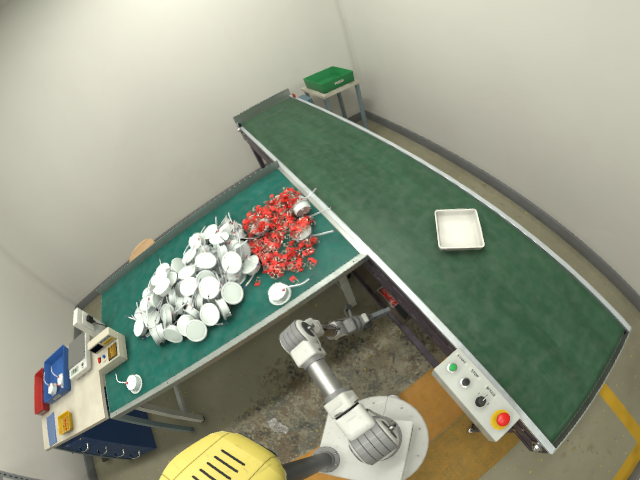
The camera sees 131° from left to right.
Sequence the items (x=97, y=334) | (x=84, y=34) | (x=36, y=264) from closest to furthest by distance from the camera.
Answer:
1. (x=97, y=334)
2. (x=84, y=34)
3. (x=36, y=264)

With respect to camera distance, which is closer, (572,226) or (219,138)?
(572,226)

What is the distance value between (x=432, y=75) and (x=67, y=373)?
126.30 inches

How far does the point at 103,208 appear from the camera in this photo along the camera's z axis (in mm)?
2090

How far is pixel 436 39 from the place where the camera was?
1.528 meters

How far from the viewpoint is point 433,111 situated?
81.93 inches

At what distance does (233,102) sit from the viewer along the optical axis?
87.90 inches

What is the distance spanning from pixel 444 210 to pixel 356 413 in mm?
803

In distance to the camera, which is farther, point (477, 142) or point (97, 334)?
point (477, 142)

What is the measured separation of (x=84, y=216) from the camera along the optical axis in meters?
2.003

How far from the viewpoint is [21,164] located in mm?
1353

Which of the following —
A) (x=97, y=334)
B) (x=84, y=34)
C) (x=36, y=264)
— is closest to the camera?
(x=97, y=334)

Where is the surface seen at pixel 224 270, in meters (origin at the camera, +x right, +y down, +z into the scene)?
(-0.400, 0.128, 1.122)

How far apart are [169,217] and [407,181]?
7.724 ft

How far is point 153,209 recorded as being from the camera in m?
2.414

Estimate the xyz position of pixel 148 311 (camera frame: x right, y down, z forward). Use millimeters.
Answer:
(-760, 317, 1055)

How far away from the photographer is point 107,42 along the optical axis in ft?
4.310

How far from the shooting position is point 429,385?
1.298 m

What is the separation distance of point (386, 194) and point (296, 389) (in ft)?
3.927

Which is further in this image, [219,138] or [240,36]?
[219,138]

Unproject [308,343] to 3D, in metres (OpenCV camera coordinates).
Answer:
(-0.031, 0.279, 0.720)

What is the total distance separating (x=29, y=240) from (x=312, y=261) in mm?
2923

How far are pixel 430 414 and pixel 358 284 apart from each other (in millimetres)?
936
